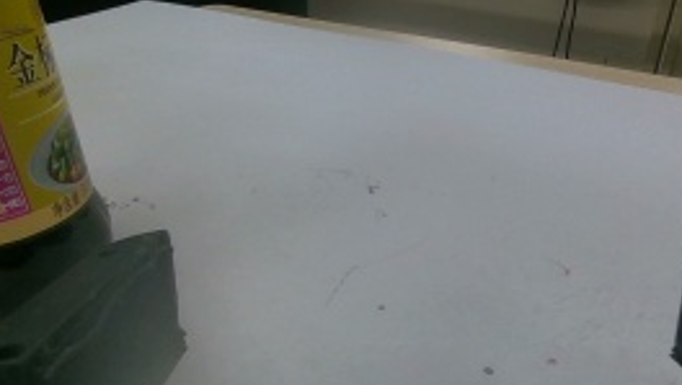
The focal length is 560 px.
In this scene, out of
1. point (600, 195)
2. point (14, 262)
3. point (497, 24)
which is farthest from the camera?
point (497, 24)

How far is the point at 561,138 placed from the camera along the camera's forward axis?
324mm

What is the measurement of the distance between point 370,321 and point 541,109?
223mm

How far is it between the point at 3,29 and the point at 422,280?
0.161 metres

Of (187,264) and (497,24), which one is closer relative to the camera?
(187,264)

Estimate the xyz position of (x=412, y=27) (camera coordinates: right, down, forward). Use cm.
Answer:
(21.2, -48.4, 166.0)

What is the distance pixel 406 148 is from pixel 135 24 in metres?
0.394

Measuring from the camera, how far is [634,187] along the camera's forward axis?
272 millimetres

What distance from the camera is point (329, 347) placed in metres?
0.194

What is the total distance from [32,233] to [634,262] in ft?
0.733

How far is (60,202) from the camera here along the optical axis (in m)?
0.191

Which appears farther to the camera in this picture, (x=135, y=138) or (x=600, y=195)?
(x=135, y=138)

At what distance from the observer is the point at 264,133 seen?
34.8cm

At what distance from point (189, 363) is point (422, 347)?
0.079 m

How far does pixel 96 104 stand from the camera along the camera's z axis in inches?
15.88

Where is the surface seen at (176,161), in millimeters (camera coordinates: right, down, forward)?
(-91, -17, 320)

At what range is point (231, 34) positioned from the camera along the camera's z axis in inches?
21.25

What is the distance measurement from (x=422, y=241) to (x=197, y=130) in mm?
177

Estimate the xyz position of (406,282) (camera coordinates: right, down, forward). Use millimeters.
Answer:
(26, 36, 221)

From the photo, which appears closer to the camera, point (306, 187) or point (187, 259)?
point (187, 259)

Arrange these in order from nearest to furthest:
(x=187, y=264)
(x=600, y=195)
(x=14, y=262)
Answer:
(x=14, y=262) < (x=187, y=264) < (x=600, y=195)

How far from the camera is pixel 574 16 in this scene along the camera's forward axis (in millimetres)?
1420

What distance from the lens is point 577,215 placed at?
0.254 m
